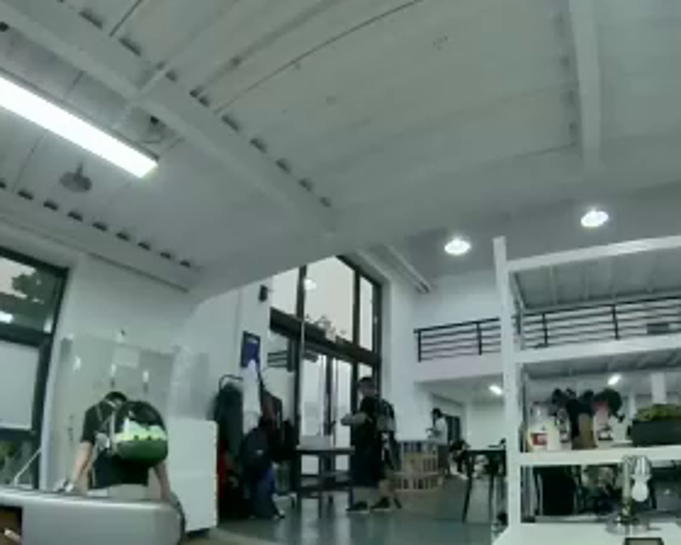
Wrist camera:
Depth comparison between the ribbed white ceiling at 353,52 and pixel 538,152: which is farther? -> Pixel 538,152.
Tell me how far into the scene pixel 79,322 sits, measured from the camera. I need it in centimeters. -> 300.7 cm.
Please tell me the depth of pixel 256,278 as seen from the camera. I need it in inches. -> 140.1 in.
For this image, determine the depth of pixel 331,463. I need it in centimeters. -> 441.2 cm.
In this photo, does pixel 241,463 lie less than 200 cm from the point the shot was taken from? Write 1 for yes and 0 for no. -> 0
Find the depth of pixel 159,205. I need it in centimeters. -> 300.7 cm.
